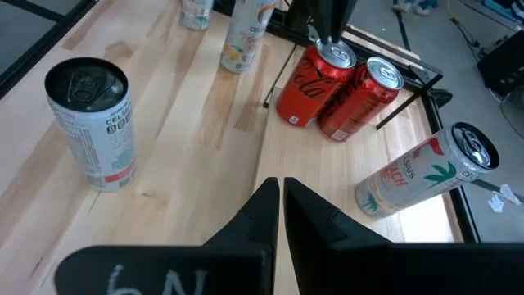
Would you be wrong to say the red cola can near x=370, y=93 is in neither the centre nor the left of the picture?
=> no
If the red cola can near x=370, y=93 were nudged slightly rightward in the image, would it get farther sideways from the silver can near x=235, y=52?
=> yes
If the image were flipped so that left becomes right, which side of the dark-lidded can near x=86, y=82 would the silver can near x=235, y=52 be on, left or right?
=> left
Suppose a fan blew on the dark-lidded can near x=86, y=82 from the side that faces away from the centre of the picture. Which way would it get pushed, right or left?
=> right
